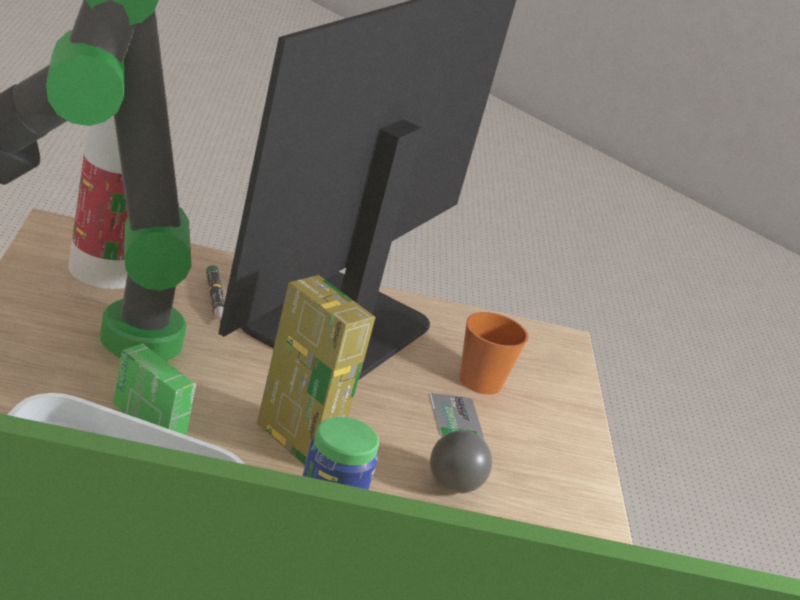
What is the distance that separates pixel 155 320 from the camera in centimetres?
148.5

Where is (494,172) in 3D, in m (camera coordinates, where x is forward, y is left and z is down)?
(4.388, -0.312, -0.421)

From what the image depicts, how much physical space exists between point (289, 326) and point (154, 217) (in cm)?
19.3

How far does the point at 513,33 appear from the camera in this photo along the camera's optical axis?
4.917m

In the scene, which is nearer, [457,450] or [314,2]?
[457,450]

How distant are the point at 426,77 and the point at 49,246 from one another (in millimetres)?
520

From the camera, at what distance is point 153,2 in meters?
1.286

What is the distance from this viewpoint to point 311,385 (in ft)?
4.482

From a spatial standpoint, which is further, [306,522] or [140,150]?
[140,150]

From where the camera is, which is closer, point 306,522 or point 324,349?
point 306,522

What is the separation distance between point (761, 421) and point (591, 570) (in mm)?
2528

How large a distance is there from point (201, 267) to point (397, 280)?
6.156 feet

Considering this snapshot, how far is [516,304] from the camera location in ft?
11.863

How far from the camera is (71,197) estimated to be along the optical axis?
3535 mm

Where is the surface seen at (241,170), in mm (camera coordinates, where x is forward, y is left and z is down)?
(3934, 469, -383)

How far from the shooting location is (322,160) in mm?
1418

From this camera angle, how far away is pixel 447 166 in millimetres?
1741
